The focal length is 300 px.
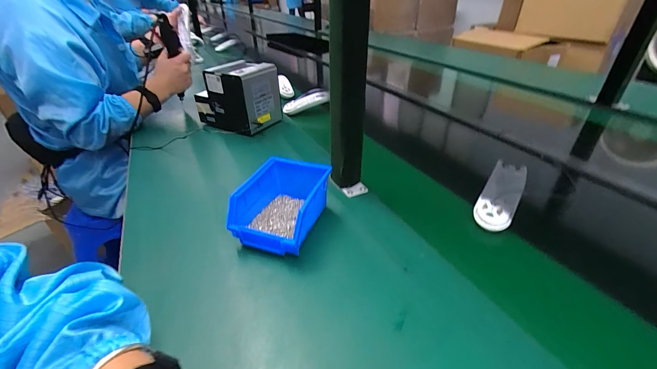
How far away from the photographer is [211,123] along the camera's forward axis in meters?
0.79

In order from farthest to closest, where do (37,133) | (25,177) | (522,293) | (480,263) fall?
(25,177) → (37,133) → (480,263) → (522,293)

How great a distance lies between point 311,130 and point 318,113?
0.181 ft

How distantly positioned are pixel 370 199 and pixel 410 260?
14.4 cm

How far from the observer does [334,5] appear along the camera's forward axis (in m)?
0.43

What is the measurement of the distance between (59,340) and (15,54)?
0.69 metres

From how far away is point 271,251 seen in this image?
40.3 centimetres

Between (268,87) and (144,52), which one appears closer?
(268,87)

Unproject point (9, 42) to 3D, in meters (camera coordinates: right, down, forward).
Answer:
(-0.628, -0.280, 0.593)

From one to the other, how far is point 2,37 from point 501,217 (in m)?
0.98

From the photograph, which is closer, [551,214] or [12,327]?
[12,327]

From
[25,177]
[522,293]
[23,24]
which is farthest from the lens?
[25,177]

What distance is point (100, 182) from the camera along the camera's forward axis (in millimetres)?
821

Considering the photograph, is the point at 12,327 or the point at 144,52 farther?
the point at 144,52

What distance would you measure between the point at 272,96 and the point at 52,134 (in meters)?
0.55

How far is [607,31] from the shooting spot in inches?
75.18

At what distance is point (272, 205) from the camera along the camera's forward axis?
0.49 metres

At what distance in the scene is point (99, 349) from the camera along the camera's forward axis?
21.1 centimetres

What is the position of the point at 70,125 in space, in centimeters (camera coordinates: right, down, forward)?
(-55.9, -12.8, 65.3)

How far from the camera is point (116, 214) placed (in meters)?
0.89

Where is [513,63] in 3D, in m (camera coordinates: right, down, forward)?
(1.132, -0.737, 1.842)

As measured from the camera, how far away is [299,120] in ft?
2.83

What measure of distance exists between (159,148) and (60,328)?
0.54 meters
